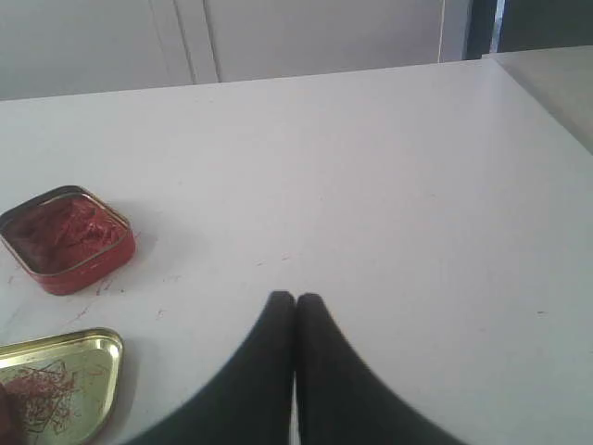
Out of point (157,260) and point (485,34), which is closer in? point (157,260)
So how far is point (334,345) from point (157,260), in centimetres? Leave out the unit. 33.0
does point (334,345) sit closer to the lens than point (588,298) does Yes
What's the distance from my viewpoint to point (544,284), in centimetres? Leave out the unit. 32.7
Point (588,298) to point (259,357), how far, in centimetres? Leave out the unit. 31.1
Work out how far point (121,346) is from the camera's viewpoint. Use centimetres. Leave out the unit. 31.7
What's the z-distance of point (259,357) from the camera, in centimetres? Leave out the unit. 8.3
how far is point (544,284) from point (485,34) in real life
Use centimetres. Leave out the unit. 72.5
